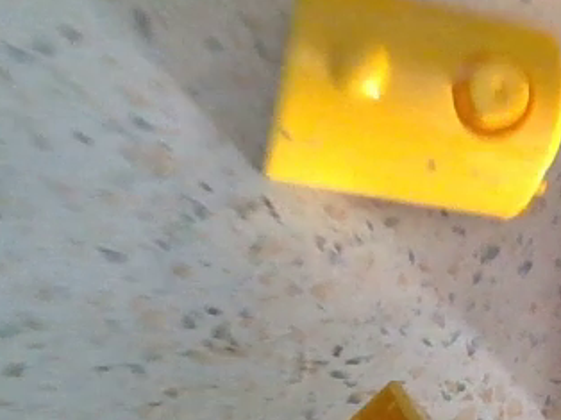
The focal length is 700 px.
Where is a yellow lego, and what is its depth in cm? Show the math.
Pixel: (410, 100)
Endpoints: (403, 201), (441, 8)
Size in pixels = √((441 - 403)² + (201 - 8)²) = 197 px
Physical size ≈ 3.1 cm
Distance = focal length · physical size / size in pixels = 700 · 3.1 / 197 = 11.0 cm
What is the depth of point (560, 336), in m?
0.142
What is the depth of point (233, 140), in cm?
12.7
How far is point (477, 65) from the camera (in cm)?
10.4
